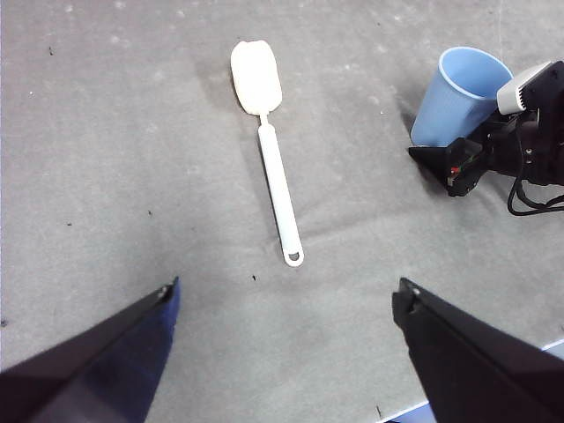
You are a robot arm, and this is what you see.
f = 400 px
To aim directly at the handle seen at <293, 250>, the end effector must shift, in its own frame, down.
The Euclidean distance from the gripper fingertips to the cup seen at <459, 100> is 34.9 centimetres.
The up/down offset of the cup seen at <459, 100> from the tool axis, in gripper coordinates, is 3.5 centimetres up.
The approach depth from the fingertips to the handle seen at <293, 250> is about 23.7 centimetres.
